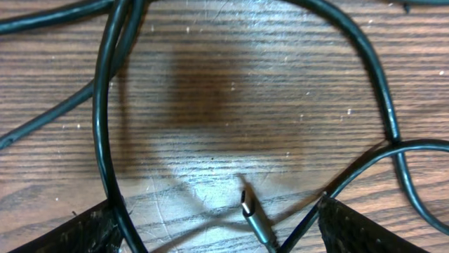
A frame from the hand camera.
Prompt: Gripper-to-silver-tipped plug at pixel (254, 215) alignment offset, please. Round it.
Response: Right 2 cm, down 2 cm

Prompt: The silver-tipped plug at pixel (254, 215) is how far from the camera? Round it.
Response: 11 cm

